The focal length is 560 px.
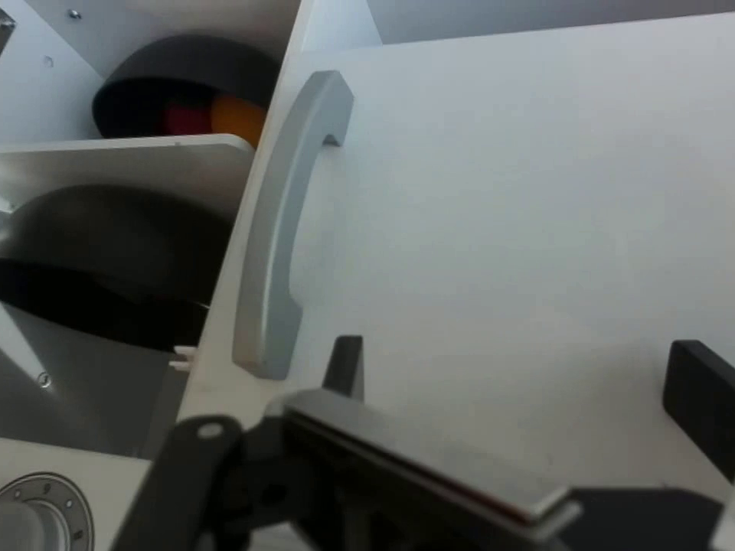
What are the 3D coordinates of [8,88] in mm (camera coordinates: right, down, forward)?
(-242, -127, 402)

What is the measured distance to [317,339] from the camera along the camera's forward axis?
207mm

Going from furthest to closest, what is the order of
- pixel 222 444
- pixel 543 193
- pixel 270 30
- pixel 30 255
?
pixel 270 30 → pixel 30 255 → pixel 543 193 → pixel 222 444

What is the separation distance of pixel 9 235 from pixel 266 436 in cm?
26.6

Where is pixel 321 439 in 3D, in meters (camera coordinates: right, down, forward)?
(-0.008, 0.030, 0.103)

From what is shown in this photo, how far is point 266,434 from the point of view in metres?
0.113

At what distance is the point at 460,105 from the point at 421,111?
1.7cm

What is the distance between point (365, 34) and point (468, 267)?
220 millimetres

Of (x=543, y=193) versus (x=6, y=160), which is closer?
(x=543, y=193)

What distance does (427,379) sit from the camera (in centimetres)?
18.7

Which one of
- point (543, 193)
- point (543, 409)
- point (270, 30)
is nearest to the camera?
point (543, 409)

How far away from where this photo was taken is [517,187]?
0.678ft

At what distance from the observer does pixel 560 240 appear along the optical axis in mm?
193

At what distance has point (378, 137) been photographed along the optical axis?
23.7 centimetres

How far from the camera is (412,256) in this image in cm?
20.9

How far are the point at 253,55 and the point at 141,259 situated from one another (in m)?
0.173

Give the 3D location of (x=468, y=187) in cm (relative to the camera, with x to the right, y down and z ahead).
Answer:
(3.9, -3.4, 21.3)

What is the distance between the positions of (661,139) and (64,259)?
280mm

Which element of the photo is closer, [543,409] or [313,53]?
[543,409]

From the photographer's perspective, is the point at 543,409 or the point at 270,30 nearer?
the point at 543,409

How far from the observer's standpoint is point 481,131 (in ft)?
0.728

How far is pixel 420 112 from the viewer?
0.773 ft

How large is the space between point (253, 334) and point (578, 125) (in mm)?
142
